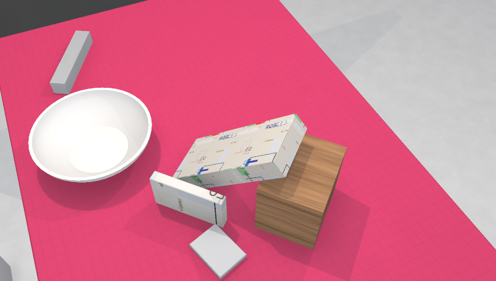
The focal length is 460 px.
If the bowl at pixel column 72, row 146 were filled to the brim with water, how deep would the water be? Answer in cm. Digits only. 3.9
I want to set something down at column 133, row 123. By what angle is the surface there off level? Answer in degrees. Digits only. 43
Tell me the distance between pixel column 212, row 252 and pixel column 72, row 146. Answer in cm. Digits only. 25.3
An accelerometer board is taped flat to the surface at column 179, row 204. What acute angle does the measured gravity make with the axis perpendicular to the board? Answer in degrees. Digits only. 90
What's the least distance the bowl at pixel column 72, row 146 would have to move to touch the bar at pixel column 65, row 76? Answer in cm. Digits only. 5.4
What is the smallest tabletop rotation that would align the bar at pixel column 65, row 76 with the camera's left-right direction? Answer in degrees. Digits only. 85
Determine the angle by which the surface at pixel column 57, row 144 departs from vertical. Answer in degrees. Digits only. 50
